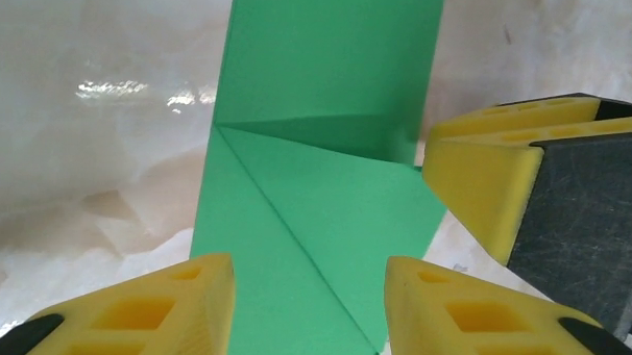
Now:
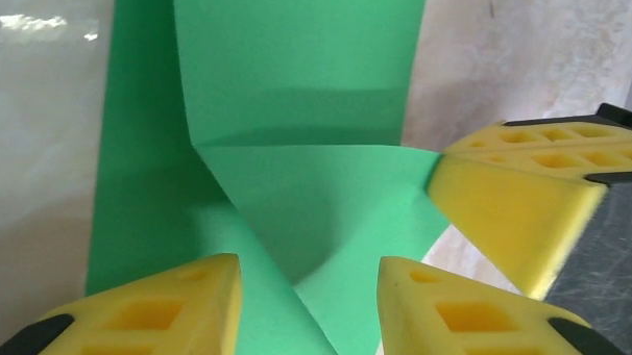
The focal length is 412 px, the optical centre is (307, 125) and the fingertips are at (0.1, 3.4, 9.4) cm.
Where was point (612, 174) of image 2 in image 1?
[557, 140]
